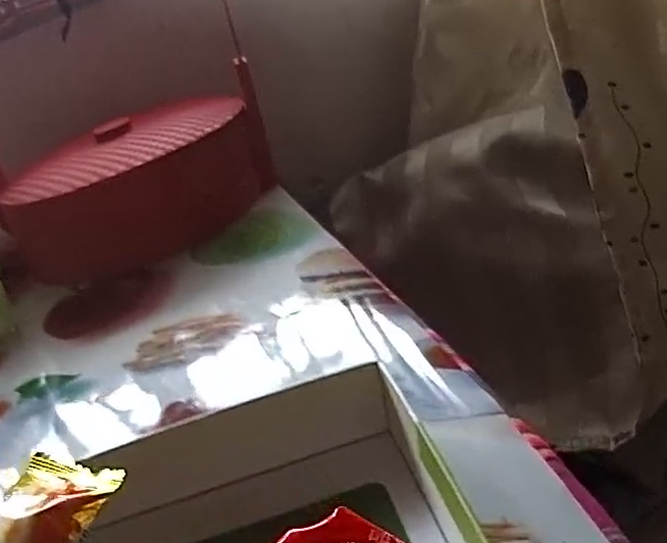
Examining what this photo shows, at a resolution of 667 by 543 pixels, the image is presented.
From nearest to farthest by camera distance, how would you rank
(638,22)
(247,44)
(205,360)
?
(205,360) → (638,22) → (247,44)

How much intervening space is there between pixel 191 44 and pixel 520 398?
18.89 inches

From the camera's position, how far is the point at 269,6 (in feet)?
2.072

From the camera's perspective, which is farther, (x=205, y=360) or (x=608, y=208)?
(x=608, y=208)

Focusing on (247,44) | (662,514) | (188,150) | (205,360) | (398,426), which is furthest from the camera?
(247,44)

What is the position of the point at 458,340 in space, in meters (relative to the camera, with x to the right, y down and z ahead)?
(0.122, 0.065, 0.603)

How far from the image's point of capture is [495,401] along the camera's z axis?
243mm

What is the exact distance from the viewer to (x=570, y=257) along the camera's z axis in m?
0.533

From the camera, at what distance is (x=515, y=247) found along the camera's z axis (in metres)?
0.560

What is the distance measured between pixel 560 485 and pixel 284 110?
549 mm

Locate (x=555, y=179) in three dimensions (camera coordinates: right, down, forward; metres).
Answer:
(0.198, -0.091, 0.544)

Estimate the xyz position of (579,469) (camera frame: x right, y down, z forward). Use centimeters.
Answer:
(23.2, 17.5, 53.3)

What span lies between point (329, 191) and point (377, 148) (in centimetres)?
7.5

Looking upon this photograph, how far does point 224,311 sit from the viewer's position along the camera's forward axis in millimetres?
350

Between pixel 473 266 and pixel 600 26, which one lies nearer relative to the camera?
pixel 600 26

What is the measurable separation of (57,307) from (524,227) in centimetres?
39.7

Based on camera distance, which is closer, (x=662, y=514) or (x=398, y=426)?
(x=398, y=426)

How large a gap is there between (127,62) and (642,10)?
1.572 feet

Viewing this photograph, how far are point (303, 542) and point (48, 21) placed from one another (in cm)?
61.0

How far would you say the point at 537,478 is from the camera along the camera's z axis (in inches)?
8.03

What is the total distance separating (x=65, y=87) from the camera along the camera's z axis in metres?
0.570

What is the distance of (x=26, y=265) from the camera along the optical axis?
0.454m

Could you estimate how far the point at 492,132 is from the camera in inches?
22.66
